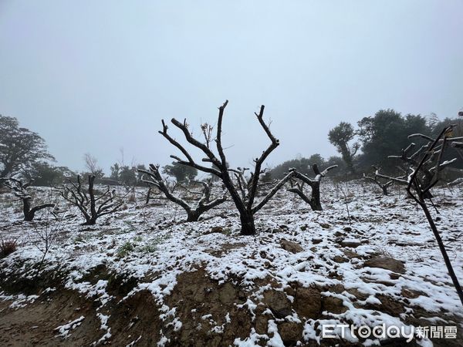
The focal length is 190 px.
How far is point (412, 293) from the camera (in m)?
2.467
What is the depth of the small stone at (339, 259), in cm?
348.0
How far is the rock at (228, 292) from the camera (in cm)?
294.1
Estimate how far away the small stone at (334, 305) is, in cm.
248.2
